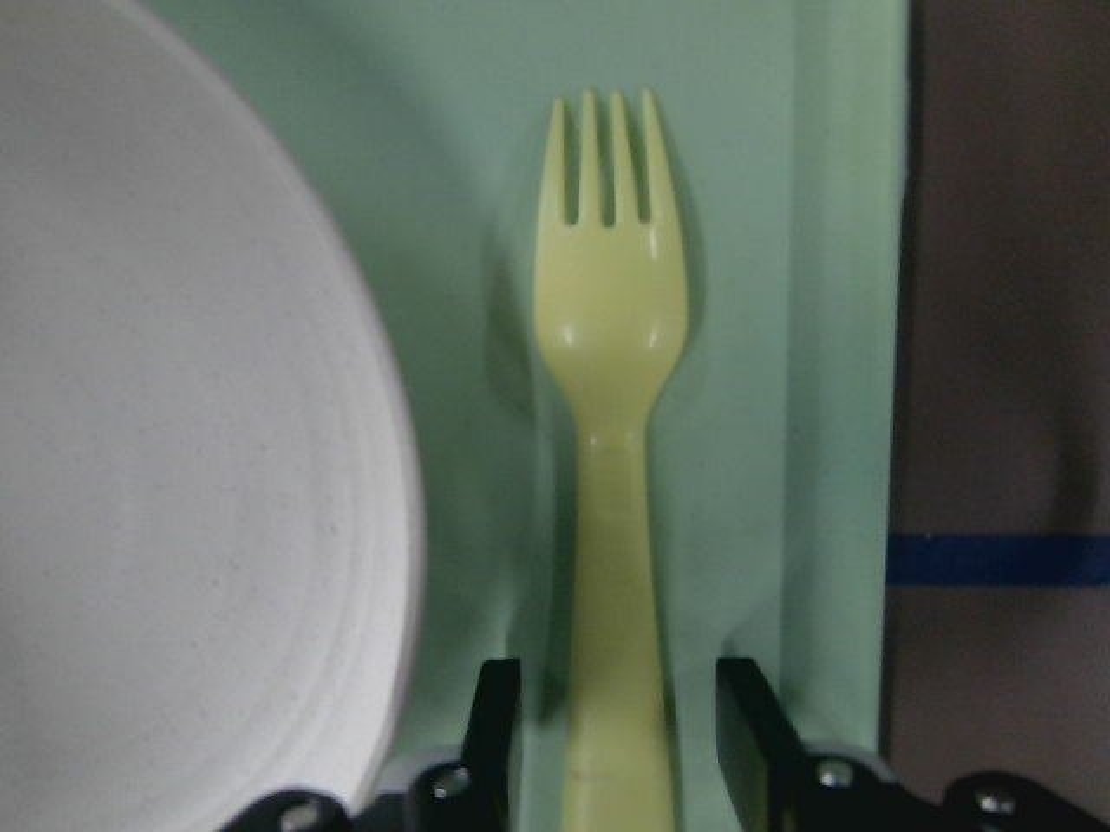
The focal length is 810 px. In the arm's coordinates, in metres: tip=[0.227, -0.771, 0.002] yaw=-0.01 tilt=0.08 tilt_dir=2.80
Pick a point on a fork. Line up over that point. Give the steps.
Fork: at (611, 276)
Going straight down, the gripper lands at: (618, 708)
Gap right in the picture ≈ 0.001 m
Gap up in the picture ≈ 0.084 m
Picture right, in the arm's axes = (cos(yaw), sin(yaw)) = (cos(-0.01), sin(-0.01)) = (1.000, -0.010)
Picture up, in the arm's axes = (-sin(yaw), cos(yaw)) = (0.010, 1.000)
Move = gap right * picture right + gap up * picture up = 0.001 * (1.000, -0.010) + 0.084 * (0.010, 1.000) = (0.002, 0.084) m
Goal = tip + move = (0.227, -0.771) + (0.002, 0.084) = (0.229, -0.687) m
Distance to move = sqrt(0.002^2 + 0.084^2) = 0.084 m
Already lined up (within 0.02 m)? 0.084 >= 0.02, so no
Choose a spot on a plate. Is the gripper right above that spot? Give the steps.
Plate: at (214, 562)
Going straight down, the gripper lands at: (618, 708)
Gap right in the picture ≈ -0.077 m
Gap up in the picture ≈ 0.031 m
Picture right, in the arm's axes = (cos(yaw), sin(yaw)) = (cos(-0.01), sin(-0.01)) = (1.000, -0.010)
Picture up, in the arm's axes = (-sin(yaw), cos(yaw)) = (0.010, 1.000)
Move = gap right * picture right + gap up * picture up = -0.077 * (1.000, -0.010) + 0.031 * (0.010, 1.000) = (-0.077, 0.032) m
Goal = tip + move = (0.227, -0.771) + (-0.077, 0.032) = (0.150, -0.739) m
Distance to move = sqrt((-0.077)^2 + 0.032^2) = 0.083 m
Lined up (within 0.02 m)? 0.083 >= 0.02, so no
